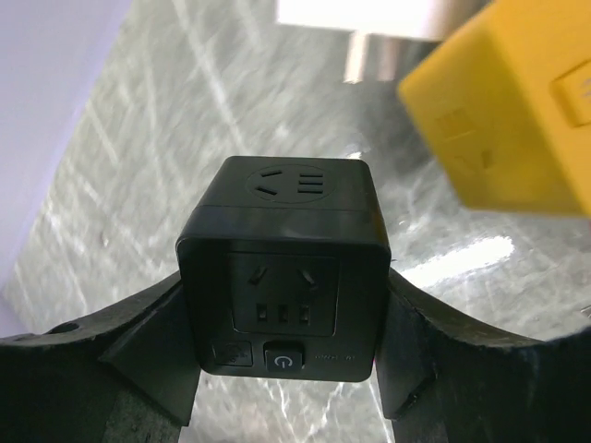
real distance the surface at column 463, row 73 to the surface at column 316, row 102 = 107 mm
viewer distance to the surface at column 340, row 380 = 115 mm
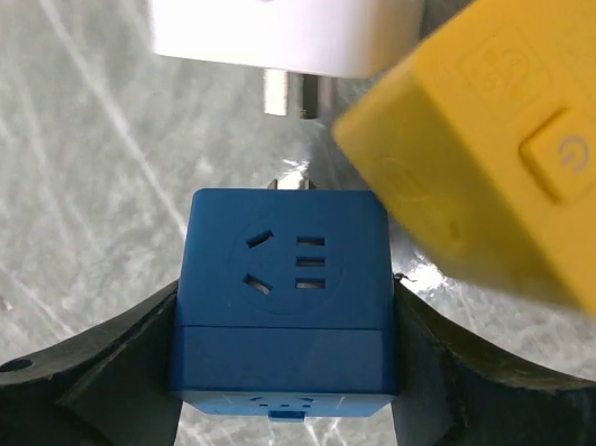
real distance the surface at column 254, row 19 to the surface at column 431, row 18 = 65 mm
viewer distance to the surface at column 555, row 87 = 74 mm
